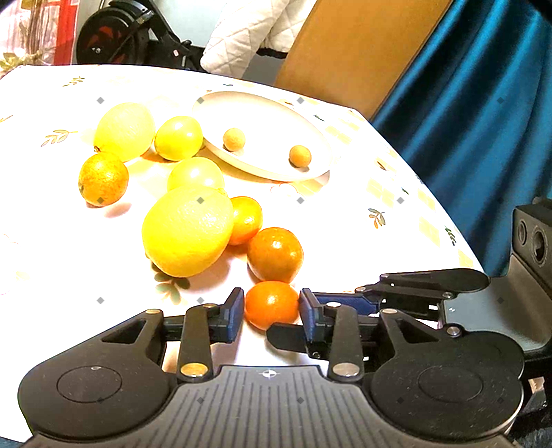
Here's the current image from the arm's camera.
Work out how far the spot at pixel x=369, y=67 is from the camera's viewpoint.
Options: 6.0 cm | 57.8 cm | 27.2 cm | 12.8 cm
57.8 cm
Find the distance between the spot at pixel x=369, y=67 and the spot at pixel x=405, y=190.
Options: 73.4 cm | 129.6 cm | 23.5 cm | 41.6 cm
41.6 cm
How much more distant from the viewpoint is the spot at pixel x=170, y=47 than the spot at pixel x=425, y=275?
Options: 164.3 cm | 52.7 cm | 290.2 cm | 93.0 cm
52.7 cm
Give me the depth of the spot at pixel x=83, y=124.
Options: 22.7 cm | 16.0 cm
22.7 cm
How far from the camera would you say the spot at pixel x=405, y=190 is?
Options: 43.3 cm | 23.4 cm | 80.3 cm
43.3 cm
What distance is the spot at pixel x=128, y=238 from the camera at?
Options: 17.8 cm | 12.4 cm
17.8 cm
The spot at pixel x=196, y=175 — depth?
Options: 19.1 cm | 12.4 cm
19.1 cm
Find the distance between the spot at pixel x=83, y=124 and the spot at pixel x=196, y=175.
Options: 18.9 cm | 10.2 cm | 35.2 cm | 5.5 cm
18.9 cm
